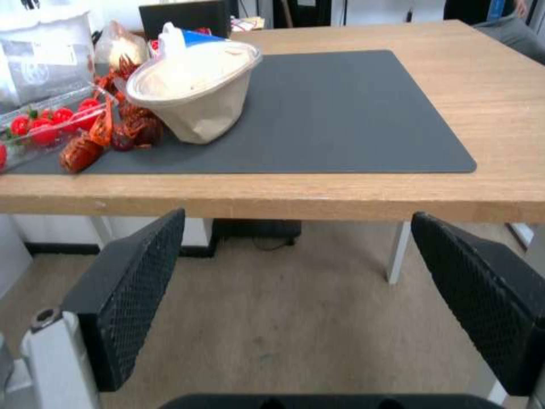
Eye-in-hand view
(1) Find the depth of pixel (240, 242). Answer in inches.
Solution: 51.3 inches
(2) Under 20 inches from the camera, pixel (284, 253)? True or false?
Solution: False
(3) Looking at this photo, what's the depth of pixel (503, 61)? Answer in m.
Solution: 0.458 meters
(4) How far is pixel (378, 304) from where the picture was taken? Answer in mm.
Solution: 1046 millimeters
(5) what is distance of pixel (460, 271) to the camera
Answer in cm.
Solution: 9.1 centimeters
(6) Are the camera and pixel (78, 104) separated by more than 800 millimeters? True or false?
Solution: False
